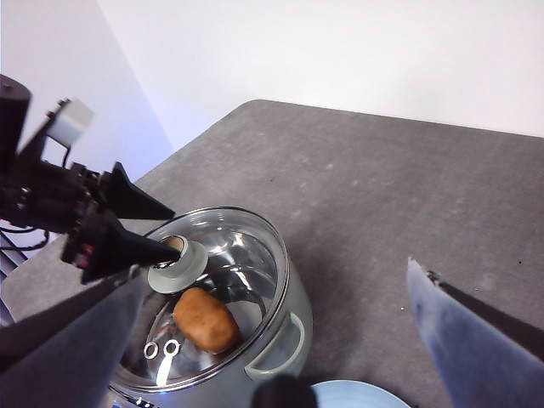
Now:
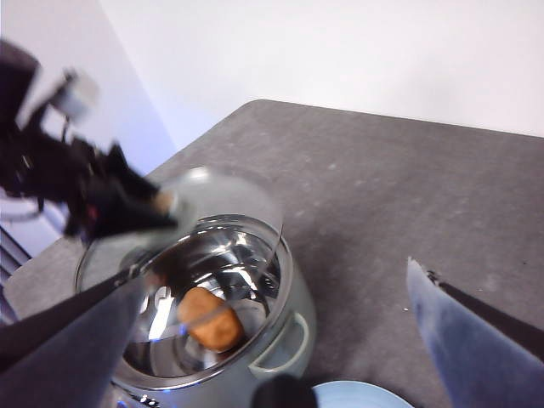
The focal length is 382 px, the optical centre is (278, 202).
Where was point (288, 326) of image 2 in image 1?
[285, 327]
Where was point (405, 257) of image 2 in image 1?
[402, 256]
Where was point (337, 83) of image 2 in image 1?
[334, 83]
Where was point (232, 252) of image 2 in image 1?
[229, 253]
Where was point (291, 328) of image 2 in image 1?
[287, 329]
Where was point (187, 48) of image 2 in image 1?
[184, 48]
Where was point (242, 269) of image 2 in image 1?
[239, 269]
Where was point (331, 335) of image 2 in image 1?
[328, 335]
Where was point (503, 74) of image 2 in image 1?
[499, 74]
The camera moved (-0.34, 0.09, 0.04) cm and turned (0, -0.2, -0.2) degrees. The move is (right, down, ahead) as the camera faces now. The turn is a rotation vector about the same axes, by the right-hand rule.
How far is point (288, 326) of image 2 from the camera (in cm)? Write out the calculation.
Match in image 1: (285, 327)
Lens distortion: small
With the camera's turn undone = (285, 327) rotated by (0, 0.2, 0.2) degrees = (286, 327)
Disparity in x = 286 - 288 = -2 px, too small to triangulate
Depth by eye ≈ 39.5 cm
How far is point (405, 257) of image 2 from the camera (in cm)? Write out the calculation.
Match in image 1: (402, 256)
Lens distortion: small
With the camera's turn undone = (402, 256) rotated by (0, 0.2, 0.2) degrees = (403, 256)
Disparity in x = 403 - 405 = -2 px, too small to triangulate
Depth by eye ≈ 56.7 cm
